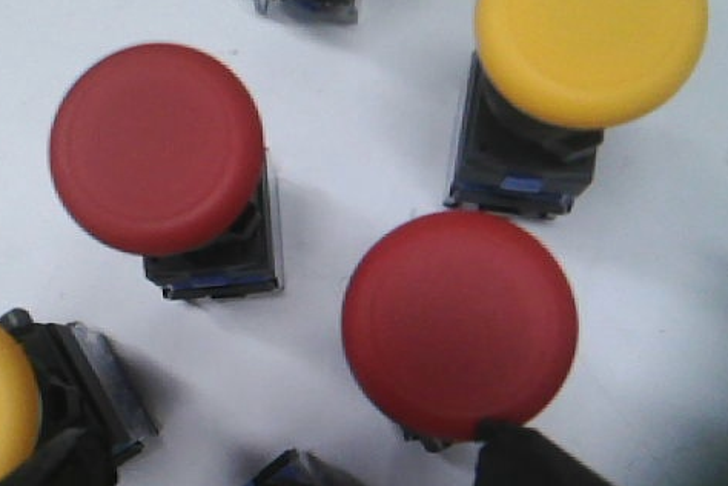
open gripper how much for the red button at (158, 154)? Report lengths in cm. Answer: 3.7
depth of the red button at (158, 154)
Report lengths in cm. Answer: 13.1
